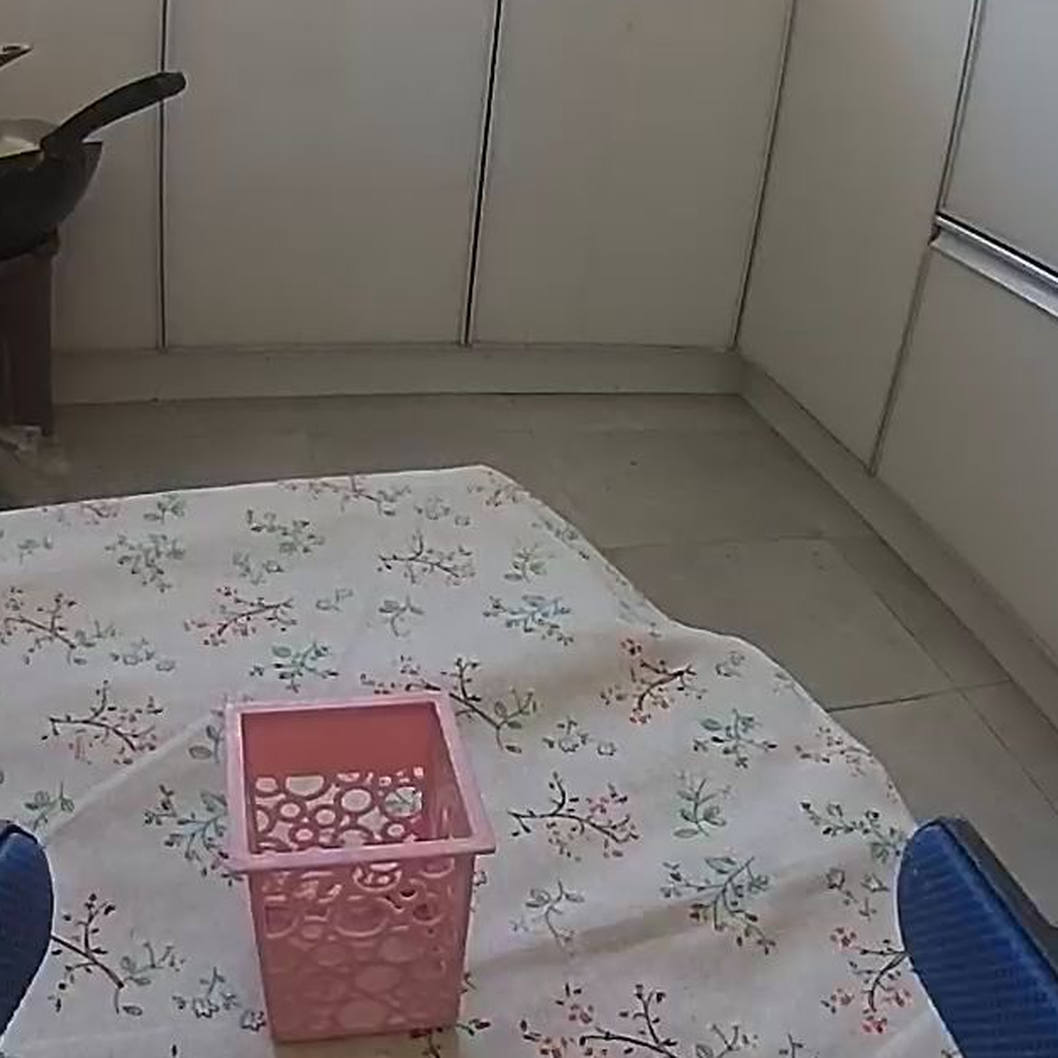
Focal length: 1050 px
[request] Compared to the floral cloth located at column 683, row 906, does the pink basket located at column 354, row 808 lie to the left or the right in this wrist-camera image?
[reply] left
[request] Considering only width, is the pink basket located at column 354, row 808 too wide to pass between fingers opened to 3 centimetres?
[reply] yep
